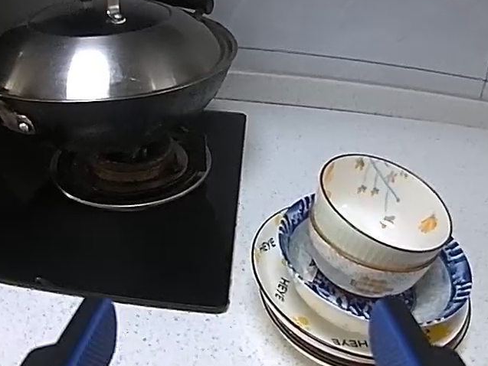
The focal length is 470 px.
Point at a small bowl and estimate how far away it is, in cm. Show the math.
Position in the image: (355, 277)
Opposite edges: (310, 248), (413, 285)
Size in pixels = sqrt((413 - 310)^2 + (285 - 248)^2) = 109 px
Real size ≈ 8.5 cm
Distance = focal length * real size / size in pixels = 470 * 8.5 / 109 = 36.7 cm
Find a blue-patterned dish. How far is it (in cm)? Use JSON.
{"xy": [440, 295], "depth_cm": 36.3}
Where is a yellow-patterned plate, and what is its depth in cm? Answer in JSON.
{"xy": [290, 312], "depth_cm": 32.9}
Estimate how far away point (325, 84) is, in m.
0.761
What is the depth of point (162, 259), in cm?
45.1
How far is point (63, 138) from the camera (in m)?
0.427
